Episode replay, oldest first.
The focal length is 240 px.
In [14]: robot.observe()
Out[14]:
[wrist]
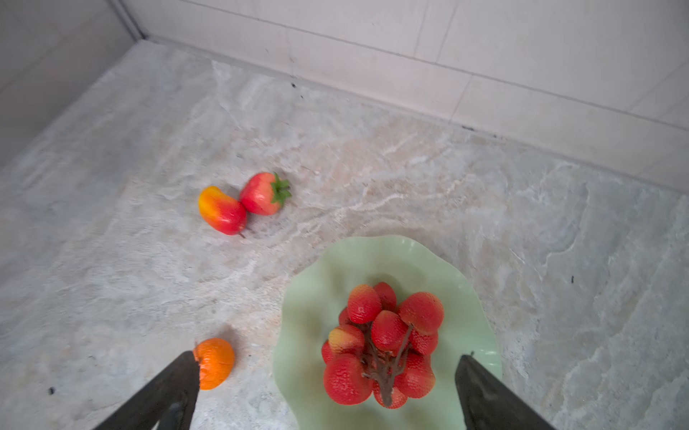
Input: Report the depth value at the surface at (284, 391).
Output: 23.5 cm.
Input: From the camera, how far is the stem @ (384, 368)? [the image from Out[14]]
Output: 21.8 cm.
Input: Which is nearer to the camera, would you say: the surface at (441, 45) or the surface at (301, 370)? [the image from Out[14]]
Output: The surface at (301, 370).
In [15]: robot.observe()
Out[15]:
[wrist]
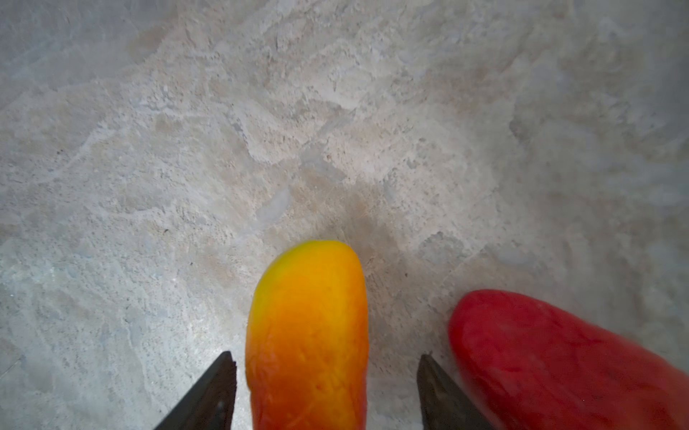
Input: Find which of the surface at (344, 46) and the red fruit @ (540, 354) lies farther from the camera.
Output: The surface at (344, 46).
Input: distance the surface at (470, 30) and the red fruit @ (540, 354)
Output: 13.7 cm.
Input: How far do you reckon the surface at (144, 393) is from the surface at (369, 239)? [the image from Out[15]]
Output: 13.1 cm.
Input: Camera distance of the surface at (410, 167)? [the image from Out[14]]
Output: 39.8 cm.
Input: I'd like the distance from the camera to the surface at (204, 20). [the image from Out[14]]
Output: 48.4 cm.
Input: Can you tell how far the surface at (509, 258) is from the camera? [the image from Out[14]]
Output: 33.6 cm.
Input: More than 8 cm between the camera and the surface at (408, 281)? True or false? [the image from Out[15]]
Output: True.
